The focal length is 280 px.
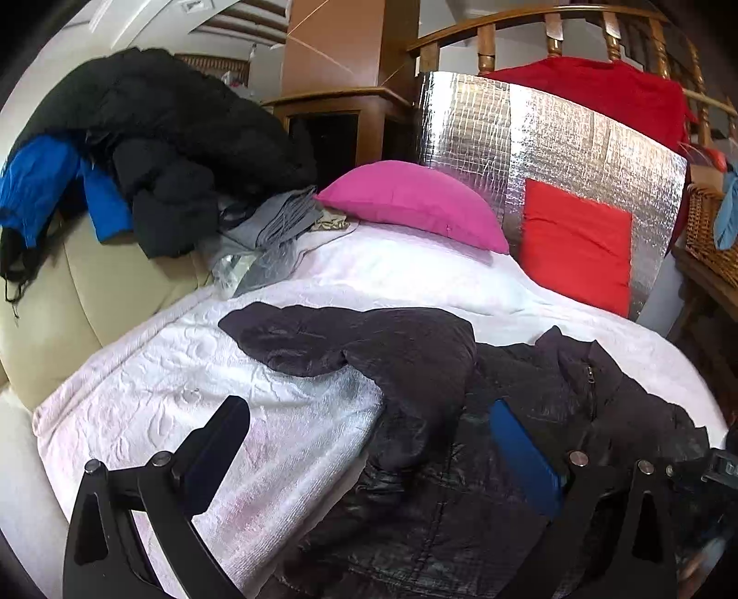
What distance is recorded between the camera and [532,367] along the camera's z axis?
30.1 centimetres

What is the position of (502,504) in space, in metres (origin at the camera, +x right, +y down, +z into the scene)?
(0.104, 0.142, 0.164)

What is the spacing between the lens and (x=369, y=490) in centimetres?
18.0

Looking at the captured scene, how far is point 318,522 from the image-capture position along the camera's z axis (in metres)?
0.167

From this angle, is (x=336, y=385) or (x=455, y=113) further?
(x=455, y=113)

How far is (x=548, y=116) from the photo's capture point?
585mm

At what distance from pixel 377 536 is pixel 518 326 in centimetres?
40.4

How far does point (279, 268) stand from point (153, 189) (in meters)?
0.291

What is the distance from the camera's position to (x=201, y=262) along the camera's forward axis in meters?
0.478

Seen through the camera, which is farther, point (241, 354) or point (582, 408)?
point (241, 354)

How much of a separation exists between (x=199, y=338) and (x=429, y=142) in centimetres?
88.2

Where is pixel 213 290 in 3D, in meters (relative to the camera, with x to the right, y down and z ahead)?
(-0.286, -0.052, 0.477)

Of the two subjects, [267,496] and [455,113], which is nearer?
[267,496]

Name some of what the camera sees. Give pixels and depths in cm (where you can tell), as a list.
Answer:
- silver foil panel (531, 148): 66.7 cm
- wicker basket (707, 232)
- pink pillow (415, 203): 49.0 cm
- dark quilted jacket (461, 461): 20.2 cm
- white quilted bed (185, 392): 27.9 cm
- red cushion (577, 249): 61.4 cm

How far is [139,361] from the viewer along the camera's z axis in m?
0.319

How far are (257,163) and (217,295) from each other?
0.273m

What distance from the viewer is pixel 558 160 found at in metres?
0.641

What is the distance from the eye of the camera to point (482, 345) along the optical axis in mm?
347
